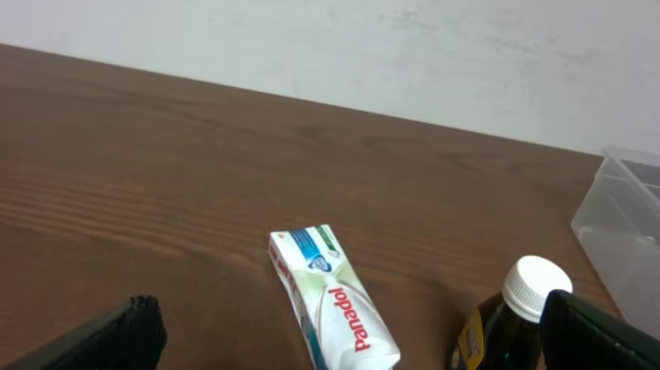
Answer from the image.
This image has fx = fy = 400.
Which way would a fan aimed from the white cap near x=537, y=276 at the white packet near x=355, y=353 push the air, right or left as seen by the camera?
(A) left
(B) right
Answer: A
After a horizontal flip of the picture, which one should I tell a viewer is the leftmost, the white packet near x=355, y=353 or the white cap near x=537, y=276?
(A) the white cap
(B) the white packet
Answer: A
